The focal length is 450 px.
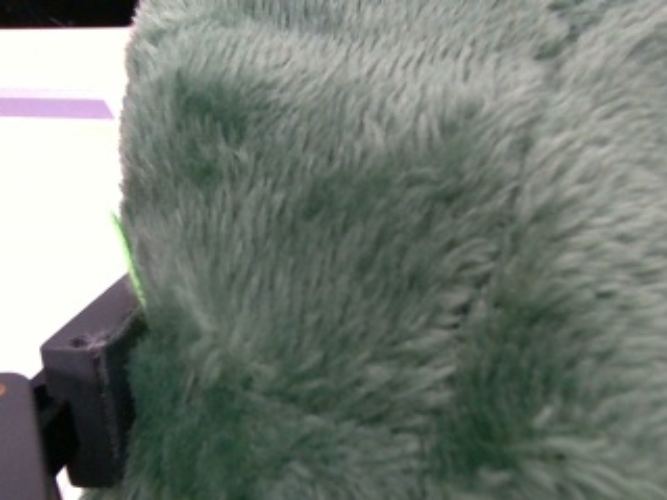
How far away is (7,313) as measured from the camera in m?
0.261

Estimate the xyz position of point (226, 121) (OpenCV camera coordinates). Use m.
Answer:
(-0.016, -0.019, 0.067)

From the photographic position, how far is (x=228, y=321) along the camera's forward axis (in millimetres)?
69

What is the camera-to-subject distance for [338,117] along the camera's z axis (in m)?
0.063

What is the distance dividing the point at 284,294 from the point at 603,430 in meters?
0.043

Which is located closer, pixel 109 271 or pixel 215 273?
pixel 215 273

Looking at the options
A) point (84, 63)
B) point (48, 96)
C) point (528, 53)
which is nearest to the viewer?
point (528, 53)

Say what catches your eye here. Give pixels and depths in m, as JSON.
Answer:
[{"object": "green plush toy", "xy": [445, 209], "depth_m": 0.061}]

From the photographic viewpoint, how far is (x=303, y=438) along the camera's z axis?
0.212 ft

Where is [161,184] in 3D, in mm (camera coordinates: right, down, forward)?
(-27, -10, 72)

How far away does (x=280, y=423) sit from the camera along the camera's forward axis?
66 millimetres

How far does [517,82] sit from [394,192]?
2.2cm

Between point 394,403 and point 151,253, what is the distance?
0.147 ft

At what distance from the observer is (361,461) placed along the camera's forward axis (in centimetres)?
6.3

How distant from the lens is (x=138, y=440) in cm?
7.5

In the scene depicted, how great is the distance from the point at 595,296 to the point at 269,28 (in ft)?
0.190

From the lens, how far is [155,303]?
2.93 inches

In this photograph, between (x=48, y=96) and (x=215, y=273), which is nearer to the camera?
(x=215, y=273)
